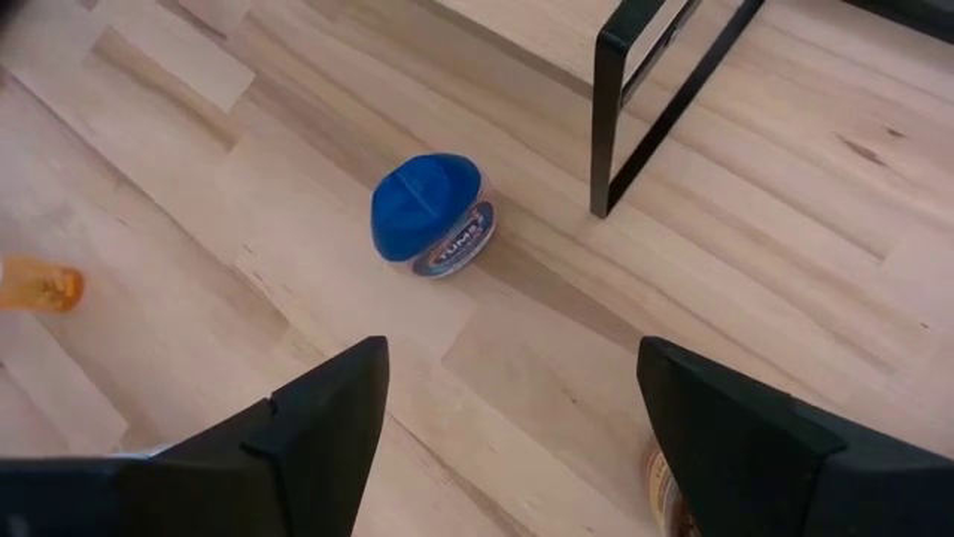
Seen from the wrist camera, if the gripper carried a box over to the yellow-capped amber bottle @ (40, 284), which way would the gripper move, left or right?
Answer:
left
If a person described the yellow-capped amber bottle @ (40, 284) as being to the left of the blue bottle @ (433, 208) here, did they get it right?
Answer:
yes
